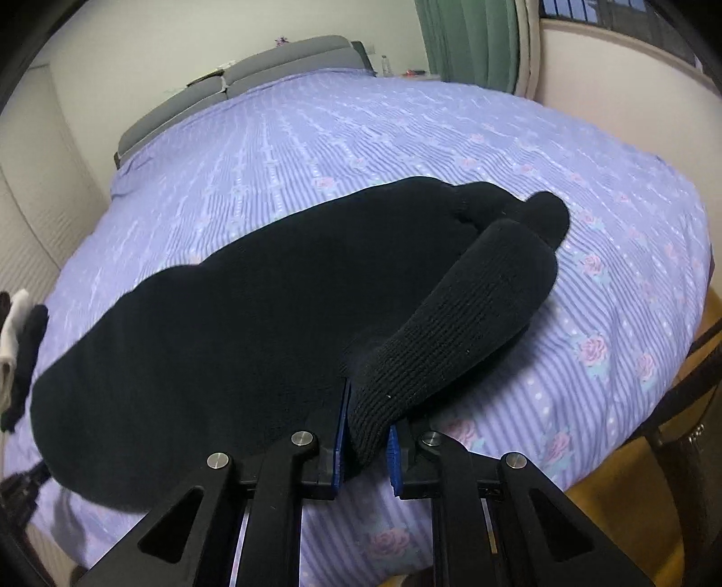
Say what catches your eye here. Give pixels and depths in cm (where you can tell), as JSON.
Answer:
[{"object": "pants", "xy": [253, 307], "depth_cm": 14.8}, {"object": "dark chair", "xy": [677, 433]}]

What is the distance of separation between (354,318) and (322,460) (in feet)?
0.26

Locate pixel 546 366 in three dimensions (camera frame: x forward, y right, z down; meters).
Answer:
(0.120, 0.095, 0.029)

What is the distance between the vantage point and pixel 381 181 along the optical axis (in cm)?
24.1

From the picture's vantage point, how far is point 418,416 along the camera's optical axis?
0.295 ft

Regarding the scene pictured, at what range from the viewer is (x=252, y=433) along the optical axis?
113mm

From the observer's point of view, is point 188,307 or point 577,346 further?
point 188,307

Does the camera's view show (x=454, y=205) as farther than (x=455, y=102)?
No

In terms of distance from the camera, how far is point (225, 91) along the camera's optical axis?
3.849 ft

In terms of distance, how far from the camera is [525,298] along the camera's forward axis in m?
0.09

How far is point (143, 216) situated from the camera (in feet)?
1.25

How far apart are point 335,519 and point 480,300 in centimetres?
10.7

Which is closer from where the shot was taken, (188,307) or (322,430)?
(322,430)

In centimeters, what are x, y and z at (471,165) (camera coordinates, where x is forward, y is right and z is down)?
(23.6, 10.8, -14.6)

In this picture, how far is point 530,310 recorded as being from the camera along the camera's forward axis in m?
0.10

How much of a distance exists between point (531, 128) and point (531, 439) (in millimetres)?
419

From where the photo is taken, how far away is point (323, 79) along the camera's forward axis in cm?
106.9

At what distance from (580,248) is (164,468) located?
1.004 feet
